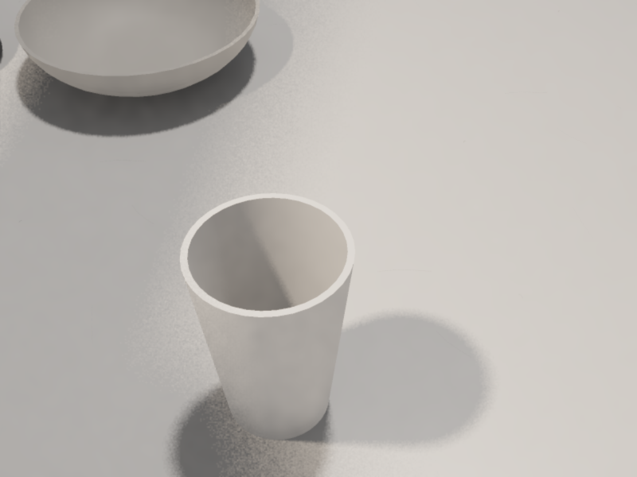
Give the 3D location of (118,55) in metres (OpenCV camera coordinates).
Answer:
(-0.157, -0.144, 0.625)

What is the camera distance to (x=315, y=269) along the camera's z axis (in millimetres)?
366

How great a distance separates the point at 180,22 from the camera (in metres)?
0.66

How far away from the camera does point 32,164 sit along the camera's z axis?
534 mm

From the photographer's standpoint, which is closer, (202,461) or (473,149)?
(202,461)

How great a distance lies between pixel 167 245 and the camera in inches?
18.78

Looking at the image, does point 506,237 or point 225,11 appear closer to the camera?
point 506,237

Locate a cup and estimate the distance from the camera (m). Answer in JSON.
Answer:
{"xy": [271, 275], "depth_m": 0.378}

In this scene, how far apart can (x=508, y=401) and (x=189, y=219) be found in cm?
22.1

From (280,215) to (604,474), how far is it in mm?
190

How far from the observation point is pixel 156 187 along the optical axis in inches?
20.31

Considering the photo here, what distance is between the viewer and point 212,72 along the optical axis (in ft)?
1.86

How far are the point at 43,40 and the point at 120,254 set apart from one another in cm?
22.7

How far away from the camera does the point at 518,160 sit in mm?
531

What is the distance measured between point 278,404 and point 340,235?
8.1 cm

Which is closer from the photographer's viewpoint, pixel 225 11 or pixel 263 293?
pixel 263 293

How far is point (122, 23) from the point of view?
25.72 inches

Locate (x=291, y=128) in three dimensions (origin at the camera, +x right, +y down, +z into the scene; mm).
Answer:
(-19, -77, 560)
